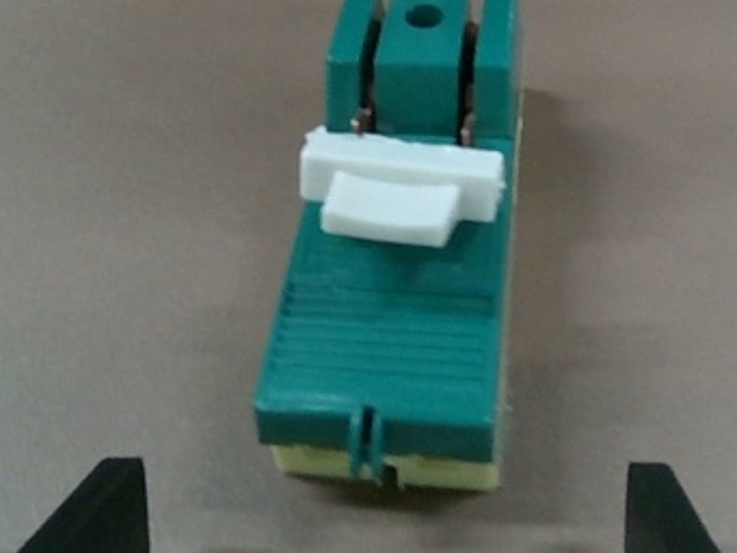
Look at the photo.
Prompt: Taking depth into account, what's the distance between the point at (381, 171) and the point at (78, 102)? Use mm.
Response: 134 mm

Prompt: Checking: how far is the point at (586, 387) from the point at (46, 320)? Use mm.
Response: 124 mm

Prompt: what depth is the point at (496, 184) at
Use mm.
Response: 150 mm

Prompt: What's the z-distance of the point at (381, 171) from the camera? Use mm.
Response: 152 mm

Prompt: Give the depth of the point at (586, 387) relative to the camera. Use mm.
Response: 176 mm

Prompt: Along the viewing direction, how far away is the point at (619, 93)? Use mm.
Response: 229 mm

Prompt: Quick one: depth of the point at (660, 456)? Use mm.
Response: 166 mm

